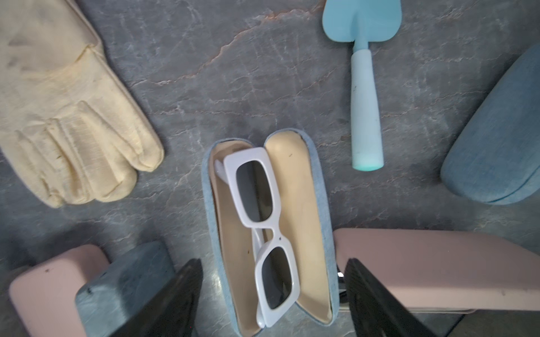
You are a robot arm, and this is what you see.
[INFO] TCP correction for the cream glove at (67, 122) (cm; count right and down as positive): -19.6, -4.0
[INFO] the cream glove at (67, 122) distance along gripper axis (cm): 11.3
[INFO] the pale blue trowel at (365, 102) position wrt fingertips (cm; positive means right and down and forward): 8.2, -5.9, 11.1
[INFO] remaining fingertip advance to the open pink case at (438, 268) (cm): 2.5
[INFO] left or right from the fingertips to the open pink case at (438, 268): right
